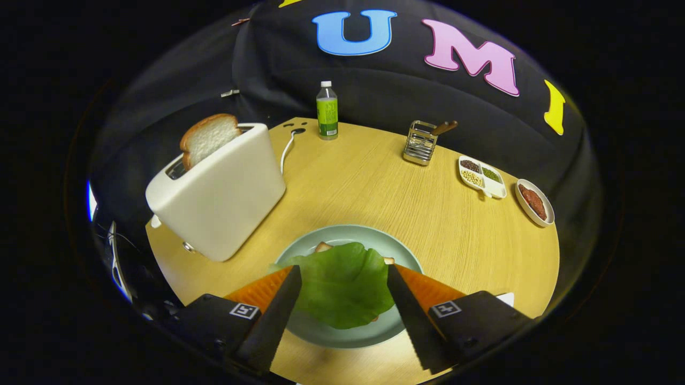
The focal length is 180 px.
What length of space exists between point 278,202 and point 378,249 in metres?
0.213

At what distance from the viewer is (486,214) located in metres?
0.302

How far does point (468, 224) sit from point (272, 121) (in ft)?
3.251

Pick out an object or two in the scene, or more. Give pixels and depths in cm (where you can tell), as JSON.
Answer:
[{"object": "leafy greens", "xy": [342, 286]}, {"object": "small oval dish", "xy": [533, 202]}, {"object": "bread", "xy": [323, 246]}, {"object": "pale green plate", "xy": [348, 334]}, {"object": "white cord", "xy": [286, 149]}, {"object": "wooden worktop", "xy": [374, 186], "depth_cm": 36.2}]

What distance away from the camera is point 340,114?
63.7cm

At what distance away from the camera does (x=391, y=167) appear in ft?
1.358

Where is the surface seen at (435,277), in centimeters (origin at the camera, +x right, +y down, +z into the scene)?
(13.5, 13.6, 21.9)

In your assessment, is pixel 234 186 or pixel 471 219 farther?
pixel 471 219

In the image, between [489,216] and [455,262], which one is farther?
[489,216]

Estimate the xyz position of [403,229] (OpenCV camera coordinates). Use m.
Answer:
(0.096, 0.059, 0.286)

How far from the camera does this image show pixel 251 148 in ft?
0.699

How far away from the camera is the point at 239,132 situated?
20.2 cm

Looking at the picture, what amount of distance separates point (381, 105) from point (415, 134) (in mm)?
269

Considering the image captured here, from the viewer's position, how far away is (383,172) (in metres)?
0.398

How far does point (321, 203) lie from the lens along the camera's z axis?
328mm

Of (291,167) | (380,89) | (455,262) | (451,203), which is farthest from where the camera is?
(380,89)

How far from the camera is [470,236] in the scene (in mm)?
268

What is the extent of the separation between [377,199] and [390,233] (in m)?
0.087
